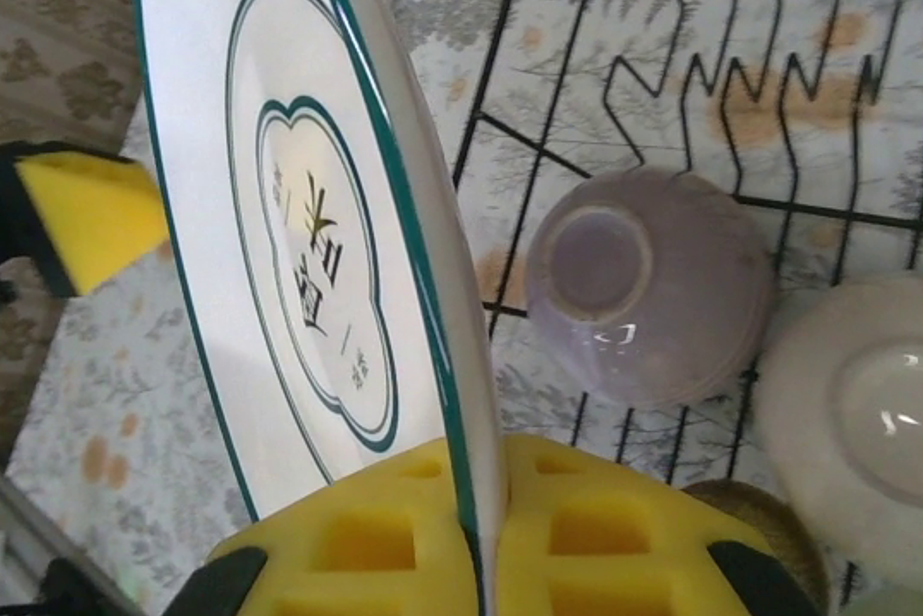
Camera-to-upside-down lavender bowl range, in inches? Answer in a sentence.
From the viewpoint of this photo, the upside-down lavender bowl is 10.3 inches away.
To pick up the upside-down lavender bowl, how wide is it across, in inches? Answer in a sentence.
To fit around the upside-down lavender bowl, the fingers should spread 4.1 inches.
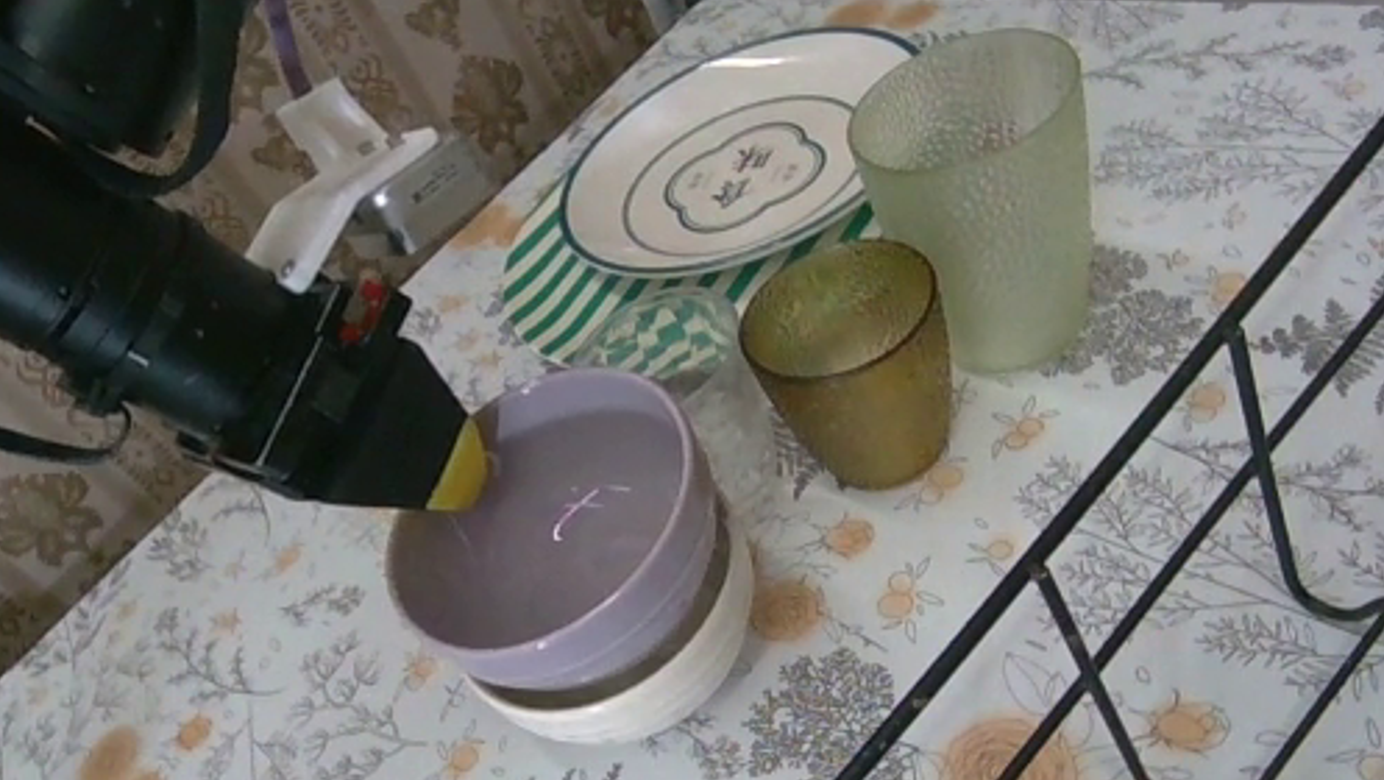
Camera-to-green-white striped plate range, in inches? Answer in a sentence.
From the viewpoint of this photo, the green-white striped plate is 23.0 inches away.
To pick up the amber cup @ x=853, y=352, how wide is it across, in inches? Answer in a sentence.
To fit around the amber cup @ x=853, y=352, the fingers should spread 2.6 inches.
